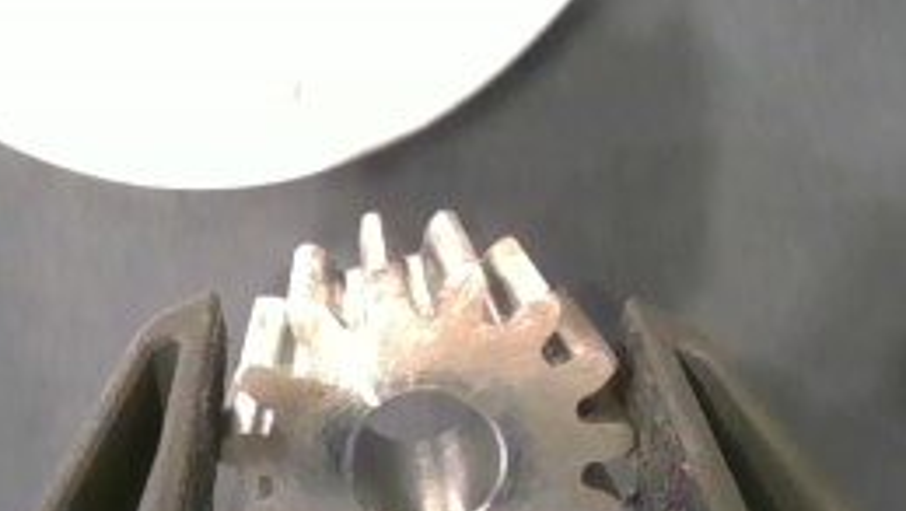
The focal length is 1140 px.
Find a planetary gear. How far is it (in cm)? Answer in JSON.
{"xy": [425, 456], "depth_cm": 12.6}
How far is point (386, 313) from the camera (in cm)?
10.7
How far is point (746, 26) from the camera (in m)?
0.170
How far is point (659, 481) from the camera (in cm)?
10.4
